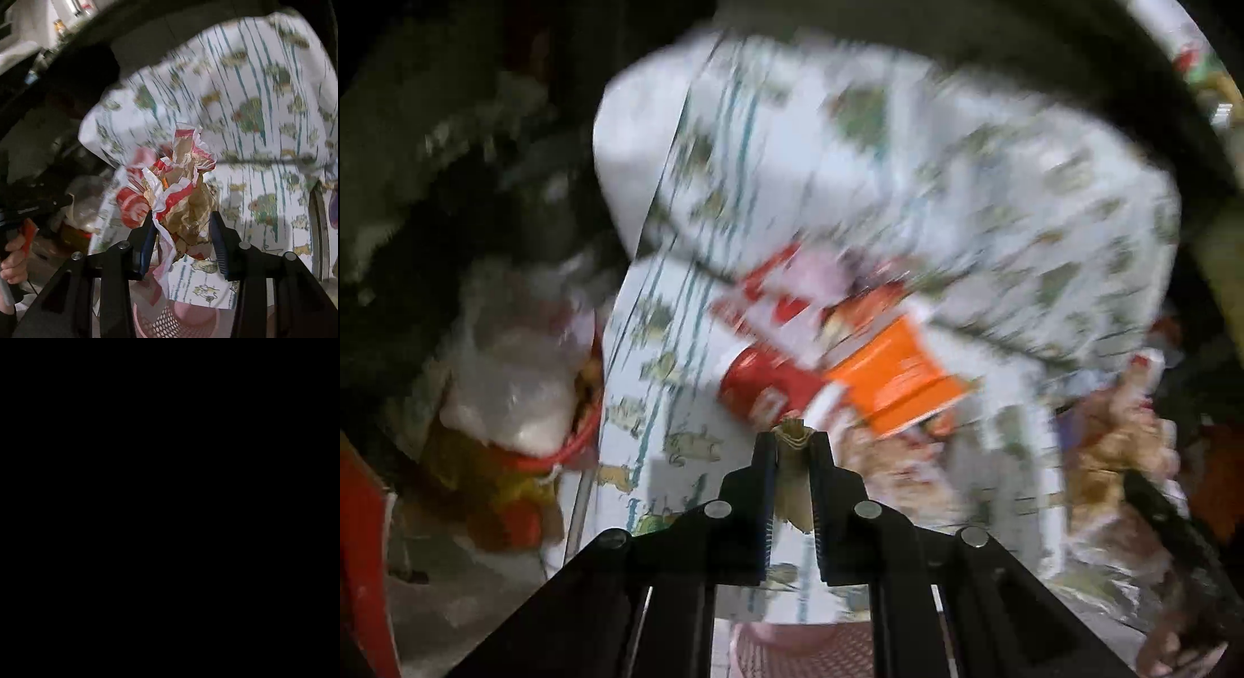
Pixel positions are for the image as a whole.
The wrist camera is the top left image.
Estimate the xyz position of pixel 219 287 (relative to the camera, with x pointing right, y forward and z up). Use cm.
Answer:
(8.5, 21.8, -21.3)

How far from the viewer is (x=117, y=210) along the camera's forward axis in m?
0.44

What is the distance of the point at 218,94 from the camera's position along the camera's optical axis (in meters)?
0.25

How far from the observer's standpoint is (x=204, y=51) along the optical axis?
0.22 m

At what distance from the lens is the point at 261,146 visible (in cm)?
29.7

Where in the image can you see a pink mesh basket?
(172, 322)

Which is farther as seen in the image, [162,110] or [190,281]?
[162,110]

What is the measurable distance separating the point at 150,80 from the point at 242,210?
0.37 meters

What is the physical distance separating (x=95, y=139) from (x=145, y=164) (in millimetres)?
183

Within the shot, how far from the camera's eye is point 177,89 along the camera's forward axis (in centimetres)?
33.2

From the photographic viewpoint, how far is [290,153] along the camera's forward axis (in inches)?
10.69

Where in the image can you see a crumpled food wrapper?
(182,187)

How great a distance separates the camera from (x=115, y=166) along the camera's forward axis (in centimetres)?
58.5

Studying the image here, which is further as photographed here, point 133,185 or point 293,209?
point 133,185

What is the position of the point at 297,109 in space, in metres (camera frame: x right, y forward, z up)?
(0.225, 0.202, 0.109)

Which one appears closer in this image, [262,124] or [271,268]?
[271,268]

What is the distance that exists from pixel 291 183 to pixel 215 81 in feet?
0.91

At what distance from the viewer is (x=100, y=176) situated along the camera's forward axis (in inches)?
25.42

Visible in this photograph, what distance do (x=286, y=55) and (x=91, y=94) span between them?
604 mm
